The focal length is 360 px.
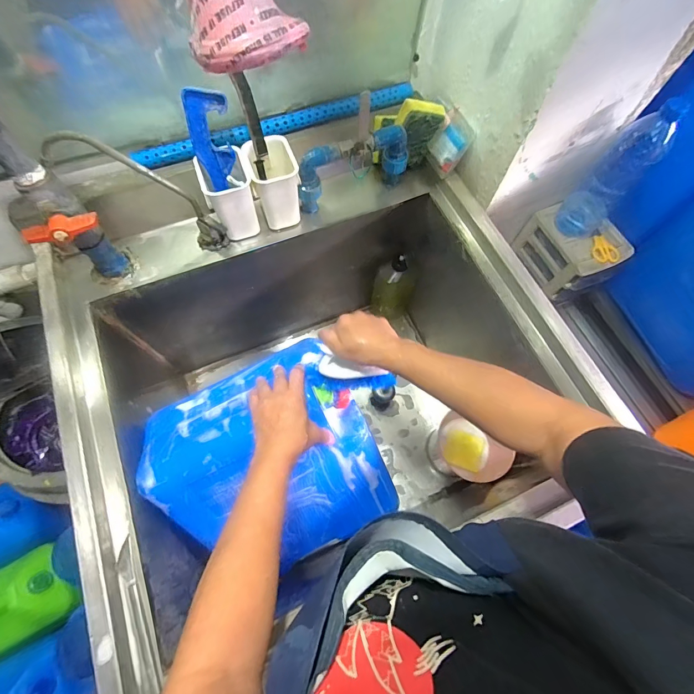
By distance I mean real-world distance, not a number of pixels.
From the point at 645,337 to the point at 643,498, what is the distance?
2.480 ft

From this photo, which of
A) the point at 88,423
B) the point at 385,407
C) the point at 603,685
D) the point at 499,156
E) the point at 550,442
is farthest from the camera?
the point at 385,407

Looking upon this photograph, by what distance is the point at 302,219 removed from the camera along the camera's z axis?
662mm

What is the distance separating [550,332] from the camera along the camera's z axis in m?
0.562

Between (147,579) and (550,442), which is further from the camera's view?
(147,579)

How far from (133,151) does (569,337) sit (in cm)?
74.4

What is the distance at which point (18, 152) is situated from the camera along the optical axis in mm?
434

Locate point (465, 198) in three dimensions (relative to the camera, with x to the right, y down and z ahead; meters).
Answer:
(0.214, -0.267, 0.654)

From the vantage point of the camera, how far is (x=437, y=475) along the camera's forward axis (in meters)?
0.873

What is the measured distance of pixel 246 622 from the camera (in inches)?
12.19

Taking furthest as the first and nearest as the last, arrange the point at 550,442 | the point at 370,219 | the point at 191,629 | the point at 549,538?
the point at 370,219
the point at 550,442
the point at 191,629
the point at 549,538

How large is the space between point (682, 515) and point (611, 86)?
59.4 cm

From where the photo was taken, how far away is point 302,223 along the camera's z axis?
2.177 ft

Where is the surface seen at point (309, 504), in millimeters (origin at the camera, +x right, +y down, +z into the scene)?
(-63, 262, 603)

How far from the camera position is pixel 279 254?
3.298 ft

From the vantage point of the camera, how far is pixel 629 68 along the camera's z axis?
1.677ft

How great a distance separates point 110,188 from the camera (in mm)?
581

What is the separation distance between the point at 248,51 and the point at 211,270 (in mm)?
850

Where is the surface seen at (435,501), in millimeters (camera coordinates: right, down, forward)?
(208, 364, 855)

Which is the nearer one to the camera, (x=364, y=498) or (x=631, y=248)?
(x=364, y=498)

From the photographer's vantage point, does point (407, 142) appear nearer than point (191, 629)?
No

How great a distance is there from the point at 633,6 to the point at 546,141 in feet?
0.547

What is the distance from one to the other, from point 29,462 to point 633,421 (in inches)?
43.93
